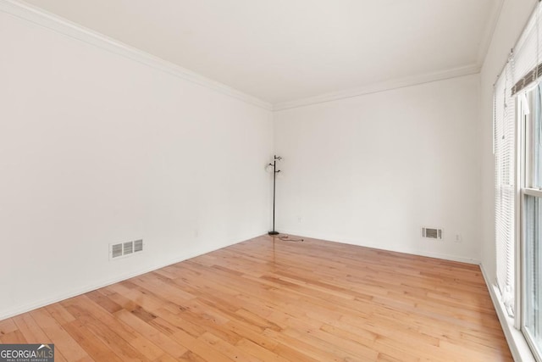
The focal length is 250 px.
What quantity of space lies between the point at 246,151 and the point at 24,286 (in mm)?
3409

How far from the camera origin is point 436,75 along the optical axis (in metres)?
3.66

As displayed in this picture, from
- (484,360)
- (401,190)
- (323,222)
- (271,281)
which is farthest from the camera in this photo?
(323,222)

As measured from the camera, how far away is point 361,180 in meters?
4.37

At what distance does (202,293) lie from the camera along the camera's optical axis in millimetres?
2615

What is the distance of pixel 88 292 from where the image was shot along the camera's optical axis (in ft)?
8.66

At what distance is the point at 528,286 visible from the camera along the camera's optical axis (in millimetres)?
1668

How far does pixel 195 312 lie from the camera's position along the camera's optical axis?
226 centimetres

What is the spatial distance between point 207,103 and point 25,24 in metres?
2.12

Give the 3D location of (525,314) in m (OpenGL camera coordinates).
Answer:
(1.70, -0.89, -1.70)

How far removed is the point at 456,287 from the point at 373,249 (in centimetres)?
147

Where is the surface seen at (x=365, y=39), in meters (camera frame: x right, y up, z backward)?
(1.04, 1.56, -2.81)

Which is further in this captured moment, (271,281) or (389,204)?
(389,204)

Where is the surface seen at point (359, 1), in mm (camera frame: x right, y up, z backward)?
(771, 1564, -2219)

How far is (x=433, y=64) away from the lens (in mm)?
3410

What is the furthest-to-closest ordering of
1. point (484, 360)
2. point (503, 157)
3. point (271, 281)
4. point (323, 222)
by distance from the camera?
point (323, 222) > point (271, 281) > point (503, 157) > point (484, 360)

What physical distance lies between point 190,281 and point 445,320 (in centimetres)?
253

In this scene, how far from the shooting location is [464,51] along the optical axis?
308cm

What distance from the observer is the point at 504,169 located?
87.0 inches

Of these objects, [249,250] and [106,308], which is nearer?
[106,308]

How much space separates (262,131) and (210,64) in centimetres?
192

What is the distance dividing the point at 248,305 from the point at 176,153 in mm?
2255

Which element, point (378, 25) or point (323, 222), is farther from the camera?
point (323, 222)
